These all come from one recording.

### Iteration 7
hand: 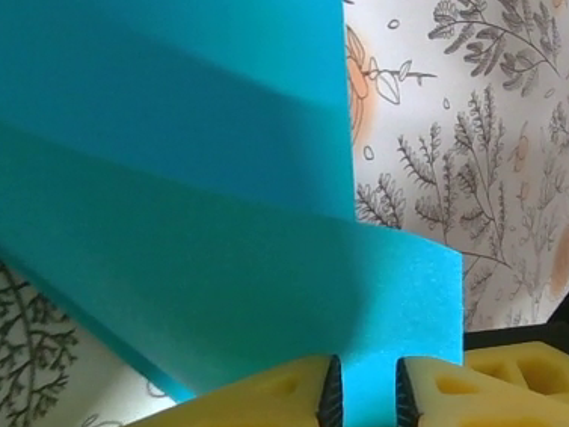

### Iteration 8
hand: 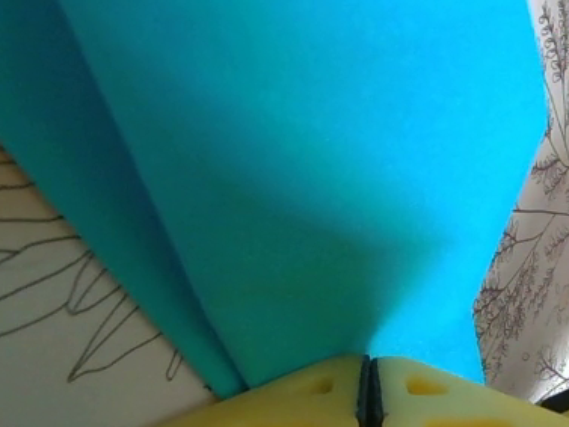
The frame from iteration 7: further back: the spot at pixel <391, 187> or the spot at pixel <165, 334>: the spot at pixel <391, 187>
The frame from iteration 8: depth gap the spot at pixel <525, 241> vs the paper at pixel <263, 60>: 7.9 centimeters
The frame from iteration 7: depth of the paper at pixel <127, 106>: 8.3 centimeters
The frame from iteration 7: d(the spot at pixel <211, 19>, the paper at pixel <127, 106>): 1.8 centimeters
